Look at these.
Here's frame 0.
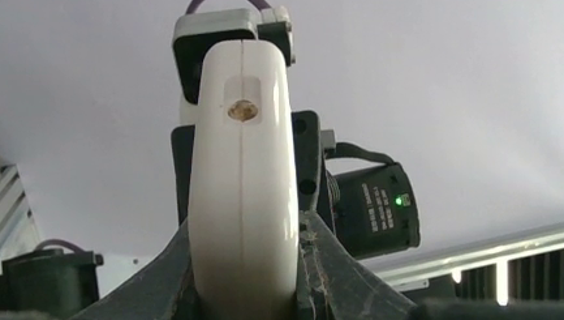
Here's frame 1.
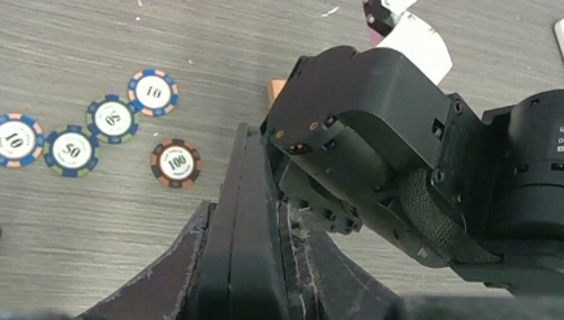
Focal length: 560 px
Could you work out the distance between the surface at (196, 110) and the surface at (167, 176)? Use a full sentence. Taking depth into account, the surface at (196, 110) and the surface at (167, 176) are 64 mm apart.
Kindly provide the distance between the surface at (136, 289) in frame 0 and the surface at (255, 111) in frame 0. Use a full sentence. The distance of the surface at (136, 289) in frame 0 from the surface at (255, 111) in frame 0 is about 34 mm.
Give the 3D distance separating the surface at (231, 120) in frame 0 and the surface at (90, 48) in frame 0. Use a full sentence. The distance of the surface at (231, 120) in frame 0 from the surface at (90, 48) in frame 0 is about 711 mm.
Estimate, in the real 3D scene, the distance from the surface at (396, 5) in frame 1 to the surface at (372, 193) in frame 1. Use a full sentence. A straight line from the surface at (396, 5) in frame 1 to the surface at (372, 193) in frame 1 would be 160 mm long.
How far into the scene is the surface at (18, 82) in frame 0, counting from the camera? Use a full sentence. The estimated depth of the surface at (18, 82) in frame 0 from the camera is 740 mm.
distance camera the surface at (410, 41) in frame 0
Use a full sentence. Measured from the camera, the surface at (410, 41) in frame 0 is 814 mm away.
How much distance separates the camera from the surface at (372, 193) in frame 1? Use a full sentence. The surface at (372, 193) in frame 1 is at a depth of 251 mm.
